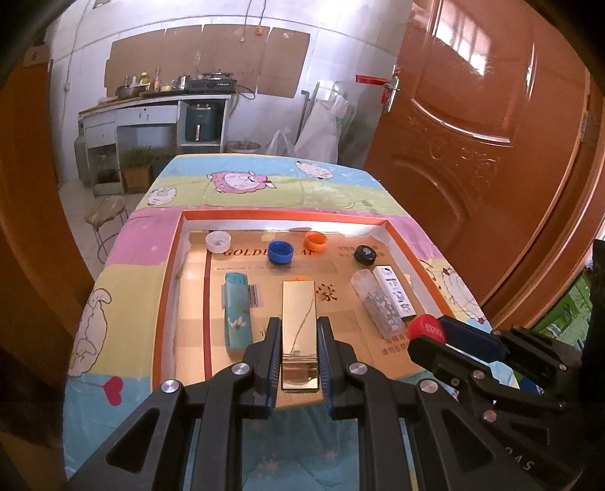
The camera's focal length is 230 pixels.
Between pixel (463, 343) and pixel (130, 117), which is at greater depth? pixel (130, 117)
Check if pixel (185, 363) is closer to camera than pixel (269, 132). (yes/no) Yes
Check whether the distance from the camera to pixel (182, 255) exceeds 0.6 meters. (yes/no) No
